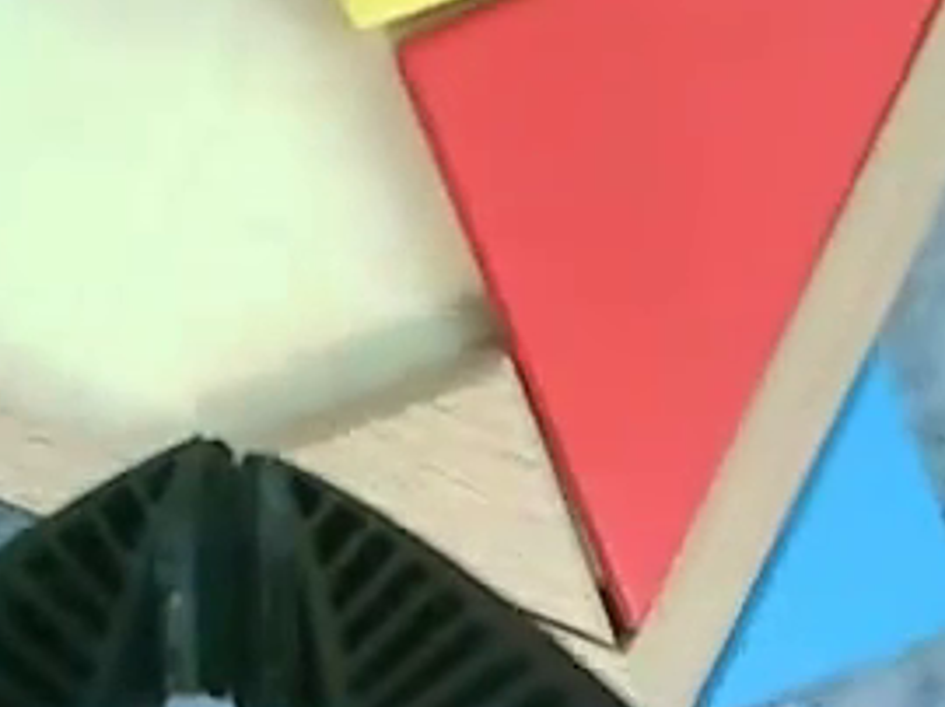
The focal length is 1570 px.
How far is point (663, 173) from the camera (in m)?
0.16
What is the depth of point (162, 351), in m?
0.17
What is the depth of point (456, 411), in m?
0.17
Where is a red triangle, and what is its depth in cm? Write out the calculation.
Pixel: (656, 120)
Edges: (442, 28), (834, 213)
Apparent size = √((834 − 442)² + (213 − 28)²) = 433 px
True size ≈ 4.6 cm
Depth = focal length × true size ÷ apparent size = 1570 × 4.6 ÷ 433 = 16.7 cm
